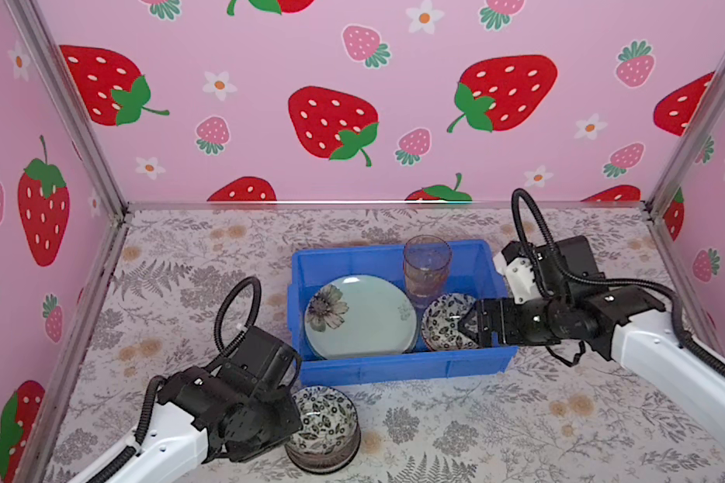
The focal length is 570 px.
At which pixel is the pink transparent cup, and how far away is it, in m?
(426, 257), 1.028 m
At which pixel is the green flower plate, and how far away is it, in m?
(354, 316), 1.024 m
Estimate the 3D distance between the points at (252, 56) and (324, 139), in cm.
22.0
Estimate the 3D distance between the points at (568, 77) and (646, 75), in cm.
14.2
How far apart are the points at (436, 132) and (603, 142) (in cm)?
34.4
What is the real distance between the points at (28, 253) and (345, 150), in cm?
61.3
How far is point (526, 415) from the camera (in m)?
0.941
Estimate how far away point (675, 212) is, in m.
1.230
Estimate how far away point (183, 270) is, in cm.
113.7
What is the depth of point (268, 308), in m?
1.077
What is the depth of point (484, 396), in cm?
95.7
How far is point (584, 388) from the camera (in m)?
0.969
